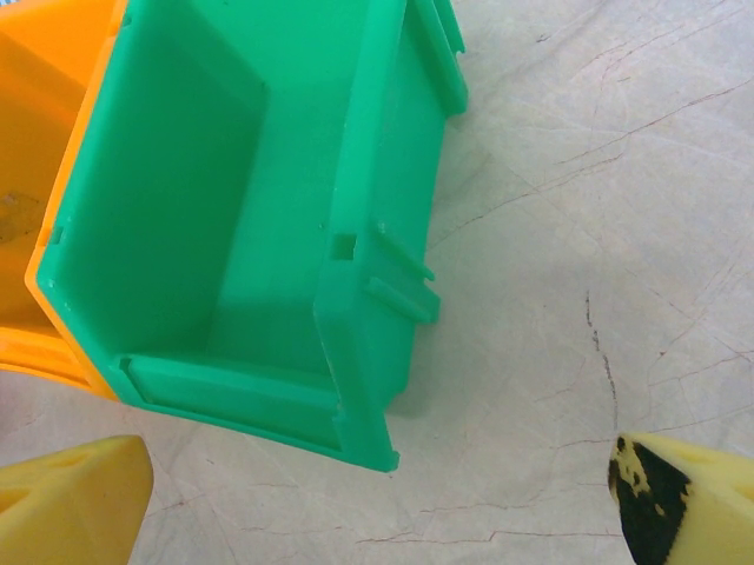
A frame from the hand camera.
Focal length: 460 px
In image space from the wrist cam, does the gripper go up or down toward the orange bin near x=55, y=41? up
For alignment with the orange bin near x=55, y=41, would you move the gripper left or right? left
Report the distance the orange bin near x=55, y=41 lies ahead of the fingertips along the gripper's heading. approx. 19.7 centimeters
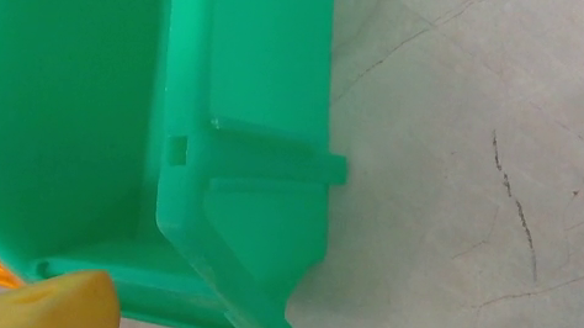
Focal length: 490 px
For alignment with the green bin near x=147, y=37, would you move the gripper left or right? left
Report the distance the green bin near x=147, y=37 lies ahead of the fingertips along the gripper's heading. approx. 15.4 centimeters
